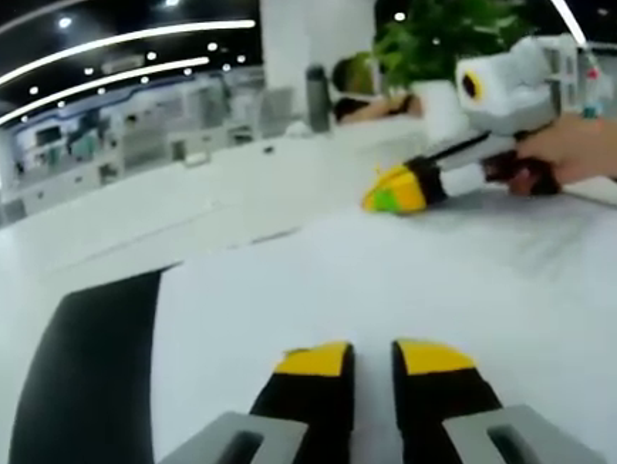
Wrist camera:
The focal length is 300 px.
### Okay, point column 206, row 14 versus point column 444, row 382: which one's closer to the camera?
Point column 444, row 382

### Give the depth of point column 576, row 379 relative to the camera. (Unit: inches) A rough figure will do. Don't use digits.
Three inches

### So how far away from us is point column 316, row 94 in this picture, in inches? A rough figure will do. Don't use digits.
Thirty-four inches

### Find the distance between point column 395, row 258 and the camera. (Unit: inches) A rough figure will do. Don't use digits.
Eight inches

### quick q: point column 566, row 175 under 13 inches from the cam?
Yes

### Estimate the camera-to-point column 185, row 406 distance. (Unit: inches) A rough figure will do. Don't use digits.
Four inches

